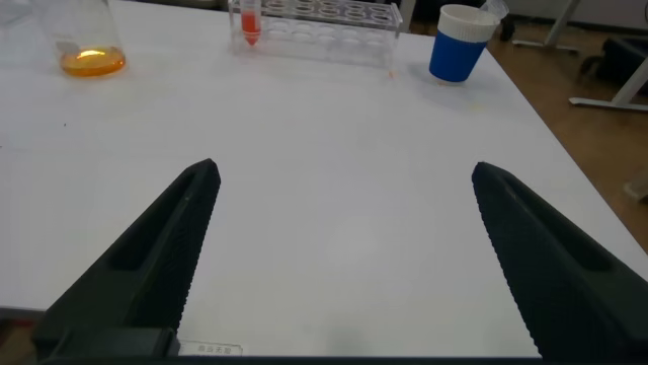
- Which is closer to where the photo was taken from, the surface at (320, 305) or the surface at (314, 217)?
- Looks like the surface at (320, 305).
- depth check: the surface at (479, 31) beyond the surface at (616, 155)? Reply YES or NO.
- NO
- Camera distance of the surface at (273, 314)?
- Close to 22.1 centimetres.
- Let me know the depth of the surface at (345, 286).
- The camera is 24.0 centimetres from the surface at (345, 286).
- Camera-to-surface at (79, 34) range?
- I'd estimate 37.7 centimetres.
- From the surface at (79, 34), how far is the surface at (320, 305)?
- I'd say 40.9 centimetres.
